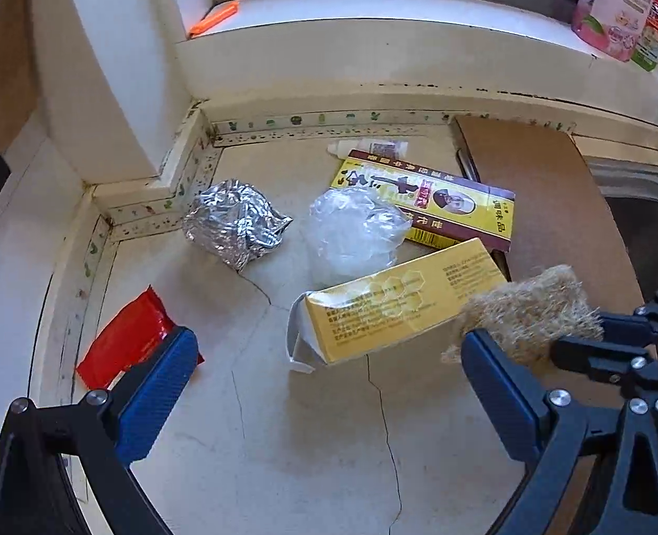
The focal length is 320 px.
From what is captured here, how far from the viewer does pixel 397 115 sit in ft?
1.006

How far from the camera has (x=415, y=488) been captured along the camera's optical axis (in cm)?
16.7

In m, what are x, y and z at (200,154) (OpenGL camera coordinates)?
(-0.126, 0.108, -0.284)

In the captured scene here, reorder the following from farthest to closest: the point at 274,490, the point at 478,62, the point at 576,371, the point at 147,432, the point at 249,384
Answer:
the point at 478,62 > the point at 249,384 > the point at 274,490 > the point at 576,371 > the point at 147,432

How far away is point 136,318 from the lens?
0.688 ft

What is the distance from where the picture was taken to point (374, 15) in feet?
0.733

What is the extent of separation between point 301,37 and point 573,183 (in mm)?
329

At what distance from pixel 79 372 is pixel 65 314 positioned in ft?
0.158

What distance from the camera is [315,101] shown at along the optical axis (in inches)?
11.60

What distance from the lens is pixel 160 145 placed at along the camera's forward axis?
9.14 inches

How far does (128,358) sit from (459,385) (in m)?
0.235

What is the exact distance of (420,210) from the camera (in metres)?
0.229

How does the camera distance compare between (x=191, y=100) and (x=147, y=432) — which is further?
(x=191, y=100)

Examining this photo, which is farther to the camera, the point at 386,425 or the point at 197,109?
the point at 197,109

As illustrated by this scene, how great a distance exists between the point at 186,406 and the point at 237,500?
0.075m

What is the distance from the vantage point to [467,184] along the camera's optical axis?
24.4 centimetres

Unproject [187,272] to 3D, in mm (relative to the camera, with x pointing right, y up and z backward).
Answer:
(-117, -6, -250)

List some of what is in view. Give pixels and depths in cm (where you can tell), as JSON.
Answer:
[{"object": "red wrapper", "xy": [128, 337], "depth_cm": 20.4}, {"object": "dark red box", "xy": [439, 206], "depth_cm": 23.1}, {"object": "counter", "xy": [288, 455], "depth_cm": 18.2}, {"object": "foil ball", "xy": [235, 224], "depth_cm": 22.5}, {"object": "yellow box", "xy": [392, 308], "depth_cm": 17.4}, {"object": "clear bag", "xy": [356, 232]}]
